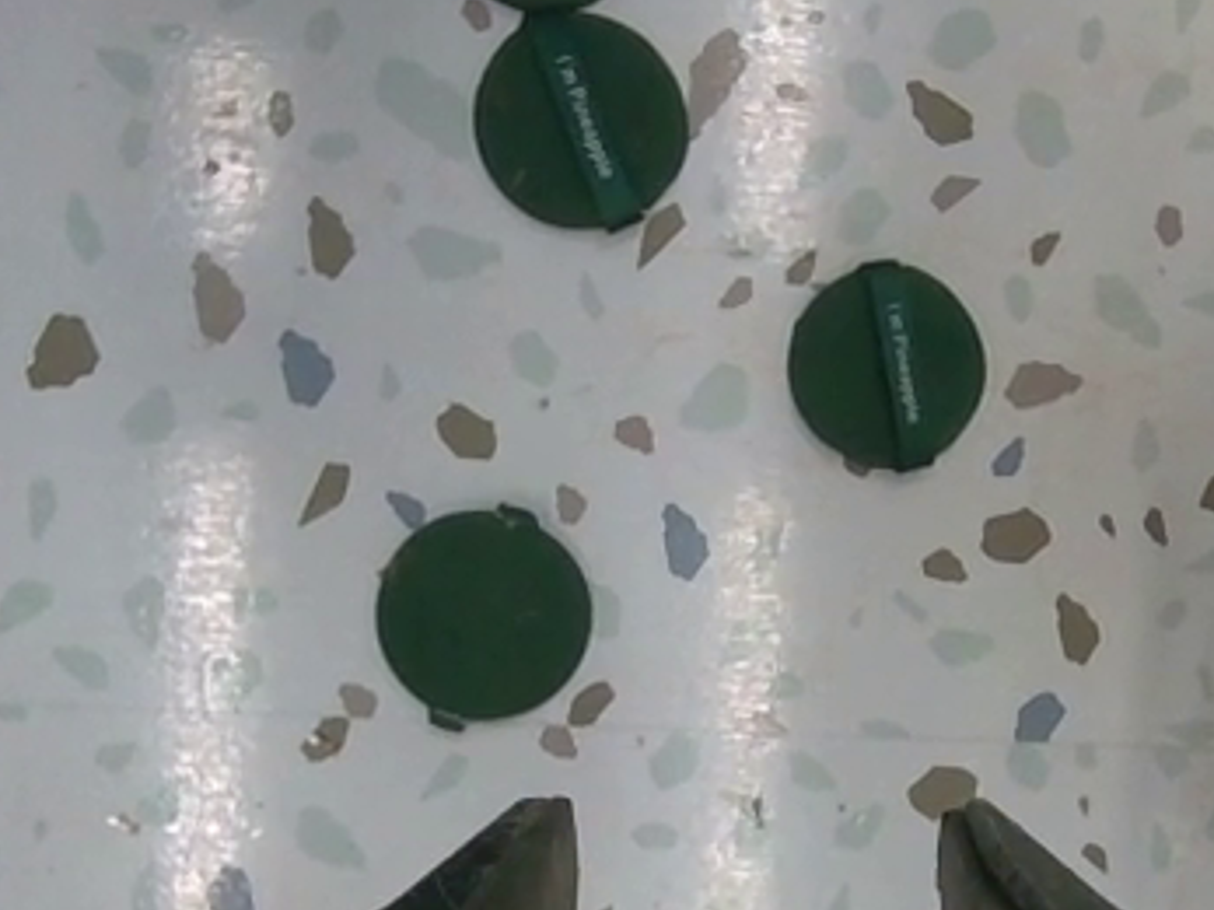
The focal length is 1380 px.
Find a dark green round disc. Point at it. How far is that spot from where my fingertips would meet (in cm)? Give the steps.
Where the fingertips would meet: pixel (752, 831), depth ≈ 14.9 cm
Dark green round disc: pixel (484, 600), depth ≈ 34.5 cm
Ahead = object depth - fingertip depth = 34.5 - 14.9 = 19.6 cm
Right of the fingertips ≈ -6.9 cm
Down from the fingertips ≈ -3.4 cm
Straight-line distance = √(ahead² + right² + down²) = √(19.6² + (-6.9)² + (-3.4)²) = 21.1 cm
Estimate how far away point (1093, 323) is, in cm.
36.7
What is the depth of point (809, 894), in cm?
37.0
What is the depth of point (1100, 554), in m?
0.373
